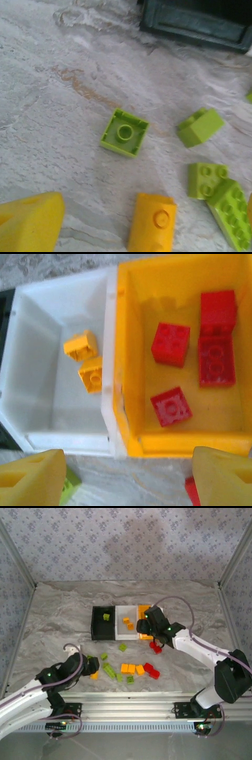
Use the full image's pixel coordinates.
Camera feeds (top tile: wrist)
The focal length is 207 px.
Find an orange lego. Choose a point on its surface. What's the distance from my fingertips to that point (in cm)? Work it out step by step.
Where the fingertips would meet: pixel (155, 203), depth ≈ 9.3 cm
Orange lego: pixel (153, 220), depth ≈ 15.3 cm
Forward = object depth - fingertip depth = 15.3 - 9.3 = 6.0 cm
Right of the fingertips ≈ -0.1 cm
Down from the fingertips ≈ 3.6 cm
Total distance = √(forward² + right² + down²) = √(6.0² + (-0.1)² + 3.6²) = 7.0 cm
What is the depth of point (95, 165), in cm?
17.8
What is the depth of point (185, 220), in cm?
18.8
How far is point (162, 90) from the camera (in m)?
0.213
